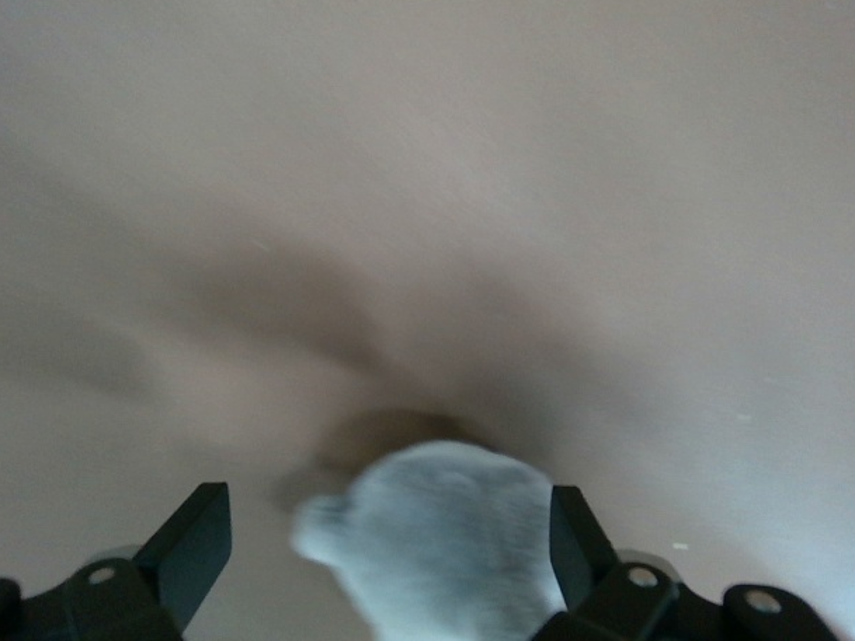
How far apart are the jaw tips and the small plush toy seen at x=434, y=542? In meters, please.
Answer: 0.031
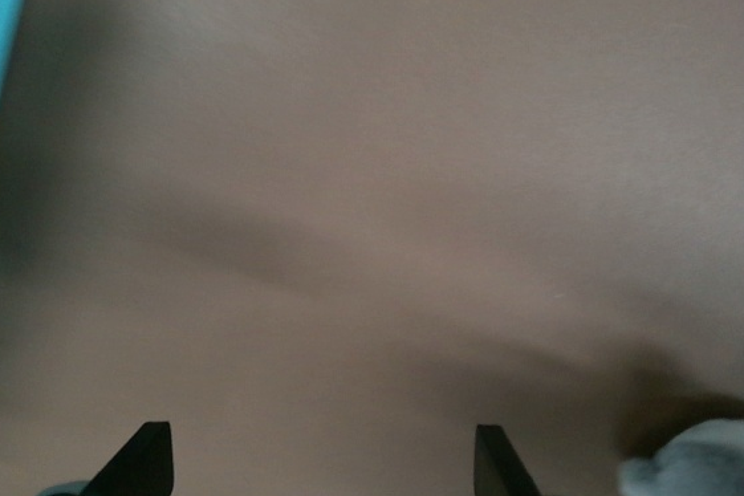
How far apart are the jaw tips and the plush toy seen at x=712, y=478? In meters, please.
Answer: 0.221
